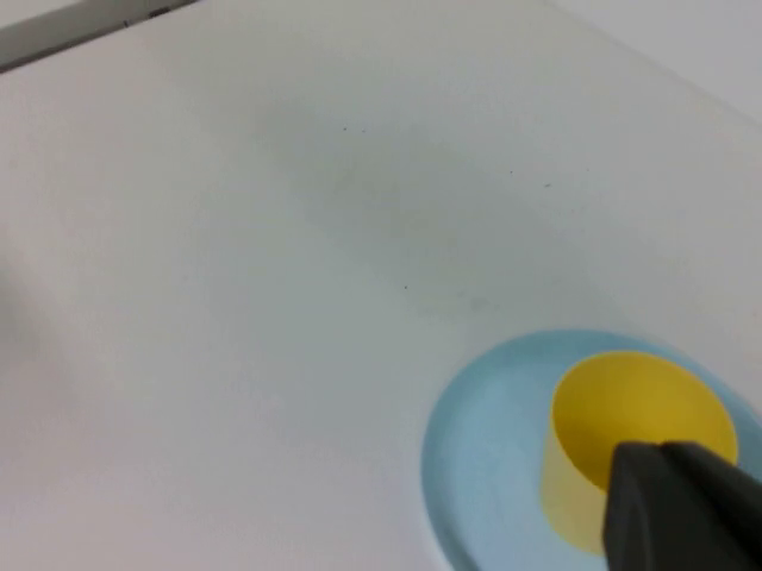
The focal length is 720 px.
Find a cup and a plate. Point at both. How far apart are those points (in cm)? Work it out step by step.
Cup: pixel (617, 397), depth ≈ 33.8 cm
Plate: pixel (488, 422), depth ≈ 38.6 cm
Offset across the image ≈ 5.6 cm
Depth offset = 38.6 − 33.8 = 4.8 cm
Straight-line distance = √(offset across the image² + depth offset²) = √(5.6² + 4.8²) = 7.4 cm
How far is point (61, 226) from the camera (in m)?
0.47
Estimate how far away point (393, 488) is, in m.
0.36
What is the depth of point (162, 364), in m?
0.41
